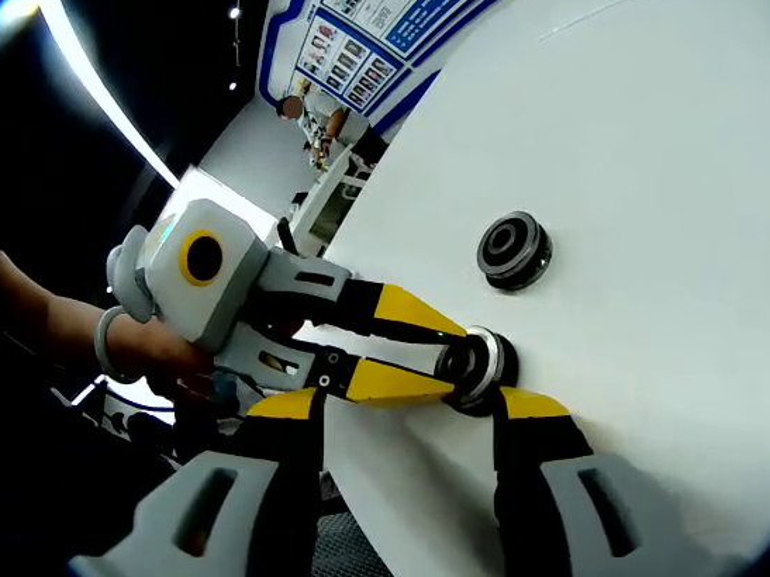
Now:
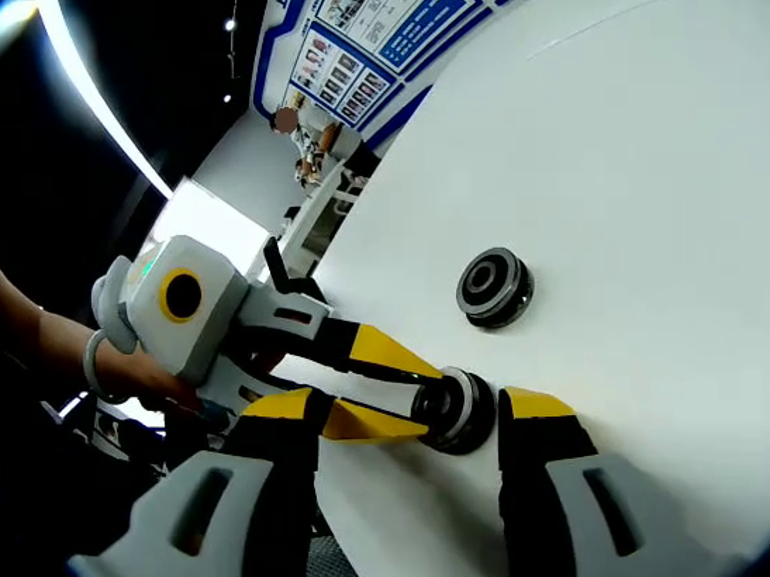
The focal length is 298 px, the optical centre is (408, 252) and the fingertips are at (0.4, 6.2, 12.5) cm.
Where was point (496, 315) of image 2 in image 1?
[515, 276]
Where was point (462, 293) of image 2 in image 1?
[482, 254]
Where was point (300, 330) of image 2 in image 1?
[322, 292]
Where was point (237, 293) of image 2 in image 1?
[257, 258]
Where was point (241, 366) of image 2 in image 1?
[261, 332]
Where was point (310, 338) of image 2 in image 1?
[333, 300]
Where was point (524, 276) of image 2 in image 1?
[543, 240]
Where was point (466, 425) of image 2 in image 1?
[490, 385]
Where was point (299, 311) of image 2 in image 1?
[320, 274]
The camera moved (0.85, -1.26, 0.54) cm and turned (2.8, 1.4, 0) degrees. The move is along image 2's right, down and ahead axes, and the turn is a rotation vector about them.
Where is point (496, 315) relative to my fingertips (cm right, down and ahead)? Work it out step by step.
Same point in image 1: (515, 276)
Lens distortion: too large to triangulate
Depth by eye ≈ 14.4 cm
Right of the camera ≈ 4.5 cm
Down from the camera ≈ 3.2 cm
From the fingertips = (right, down, depth) - fingertips = (4.5, 3.2, 14.4) - (0.4, 6.2, 12.5) = (4.1, -3.0, 1.9) cm
Between the fingers? no
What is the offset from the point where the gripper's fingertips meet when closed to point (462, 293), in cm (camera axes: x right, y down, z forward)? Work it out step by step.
Same point in image 1: (482, 254)
Lens distortion: small
Without the rotation = (482, 254) rotated by (-2.8, -1.4, 0) degrees = (474, 269)
Parallax in y = 269 - 293 = -24 px
Pixels from centre = 269 - 252 = 17 px
Depth = (focal length × move down - pixels from centre × move ahead) / parallax = (298 × (-1.26) - 17 × 0.54) / (-24) = (-375.48 - 9.18) / (-24) = -384.66 / (-24) = 16.0 cm
Right of the camera = (x - centre x) × depth / focal length = (462 - 408) × 16.0 / 298 = 2.9 cm
Down from the camera = (y - centre y) × depth / focal length = (293 - 252) × 16.0 / 298 = 2.2 cm
From the fingertips = (right, down, depth) - fingertips = (2.9, 2.2, 16.0) - (0.4, 6.2, 12.5) = (2.5, -4.0, 3.5) cm
Between the fingers? no
